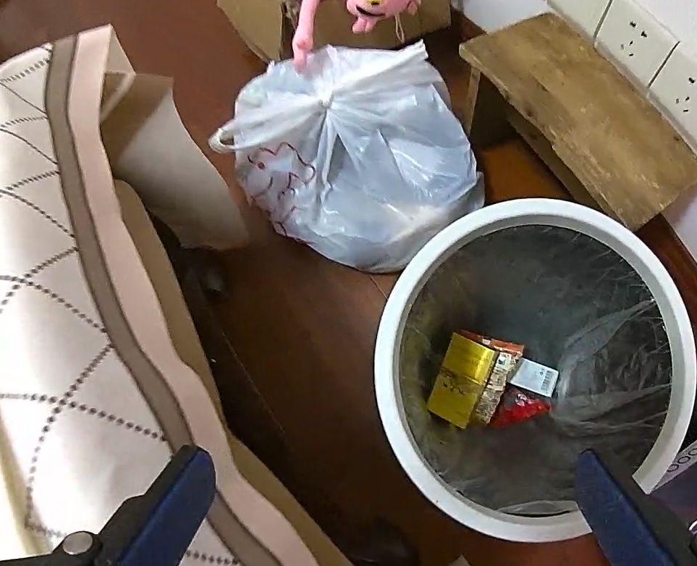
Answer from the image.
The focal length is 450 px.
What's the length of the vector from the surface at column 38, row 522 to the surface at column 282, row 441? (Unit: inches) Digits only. 15.2
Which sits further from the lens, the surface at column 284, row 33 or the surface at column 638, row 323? surface at column 284, row 33
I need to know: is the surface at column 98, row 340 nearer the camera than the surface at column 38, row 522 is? no
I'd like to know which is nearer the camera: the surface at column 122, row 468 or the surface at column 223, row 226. surface at column 122, row 468
